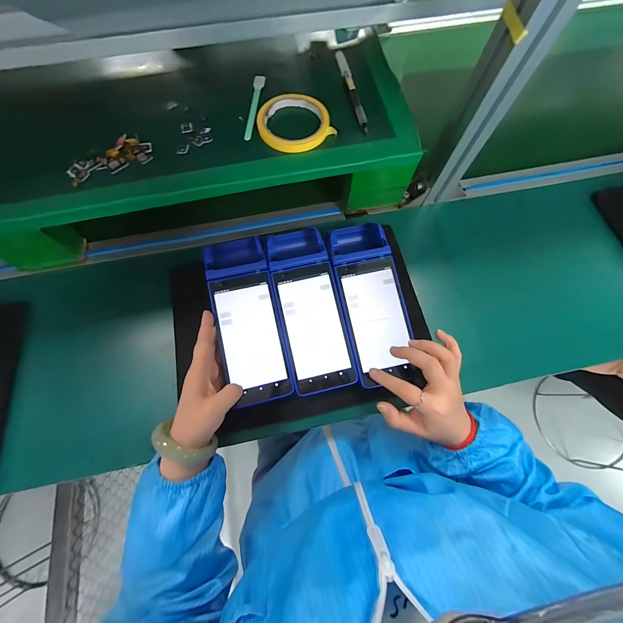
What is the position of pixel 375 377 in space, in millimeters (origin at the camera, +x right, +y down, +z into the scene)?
(73, 75, 302)

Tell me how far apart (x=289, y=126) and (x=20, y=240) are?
0.372 meters

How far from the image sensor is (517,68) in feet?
0.841

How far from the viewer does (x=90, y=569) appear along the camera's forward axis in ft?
1.275

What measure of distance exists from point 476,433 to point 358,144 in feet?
1.261

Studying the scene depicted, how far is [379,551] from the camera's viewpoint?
190 mm

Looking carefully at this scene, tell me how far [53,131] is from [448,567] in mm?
668

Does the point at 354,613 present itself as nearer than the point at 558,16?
Yes

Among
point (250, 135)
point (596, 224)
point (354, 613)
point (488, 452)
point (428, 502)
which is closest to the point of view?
point (354, 613)

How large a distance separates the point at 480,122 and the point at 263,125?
26.1 centimetres

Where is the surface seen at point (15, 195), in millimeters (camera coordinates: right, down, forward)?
(-390, -153, 350)

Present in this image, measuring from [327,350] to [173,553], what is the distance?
9.81 inches

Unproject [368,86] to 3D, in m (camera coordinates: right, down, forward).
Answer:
(0.080, -0.314, 0.372)

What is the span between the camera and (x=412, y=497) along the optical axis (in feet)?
0.728

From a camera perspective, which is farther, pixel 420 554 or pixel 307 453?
pixel 307 453

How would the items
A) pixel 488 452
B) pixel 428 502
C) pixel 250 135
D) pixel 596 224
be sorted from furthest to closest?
pixel 596 224, pixel 250 135, pixel 488 452, pixel 428 502

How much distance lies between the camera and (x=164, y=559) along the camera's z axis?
0.249m

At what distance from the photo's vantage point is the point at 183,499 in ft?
0.871

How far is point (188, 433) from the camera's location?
267 mm

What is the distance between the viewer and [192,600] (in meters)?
0.260

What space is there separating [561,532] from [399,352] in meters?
0.180

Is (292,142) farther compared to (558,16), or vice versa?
(292,142)

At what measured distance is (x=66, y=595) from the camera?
0.350 metres
